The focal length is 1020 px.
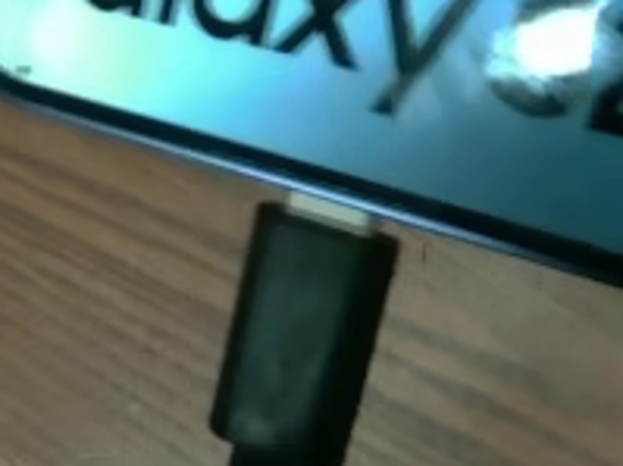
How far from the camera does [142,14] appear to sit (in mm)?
80

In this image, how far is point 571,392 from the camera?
285mm

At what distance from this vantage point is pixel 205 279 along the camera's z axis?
31.4cm

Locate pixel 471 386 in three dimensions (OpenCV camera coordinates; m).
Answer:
(0.043, 0.043, 0.292)

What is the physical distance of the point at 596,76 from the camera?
7.1 centimetres

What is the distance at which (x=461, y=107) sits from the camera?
0.074 metres

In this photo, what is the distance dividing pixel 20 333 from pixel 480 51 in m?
0.283

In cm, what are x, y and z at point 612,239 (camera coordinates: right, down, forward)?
(2.0, 0.0, 7.2)

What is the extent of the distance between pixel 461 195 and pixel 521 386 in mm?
223

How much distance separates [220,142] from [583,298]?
0.726 feet

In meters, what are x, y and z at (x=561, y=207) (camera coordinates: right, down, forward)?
(0.017, -0.002, 0.073)

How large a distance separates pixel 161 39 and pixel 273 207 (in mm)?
16

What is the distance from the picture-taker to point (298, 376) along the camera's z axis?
3.25 inches

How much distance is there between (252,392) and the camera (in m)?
0.084

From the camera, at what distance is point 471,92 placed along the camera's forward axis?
0.074m

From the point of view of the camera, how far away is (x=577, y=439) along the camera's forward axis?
0.933 ft
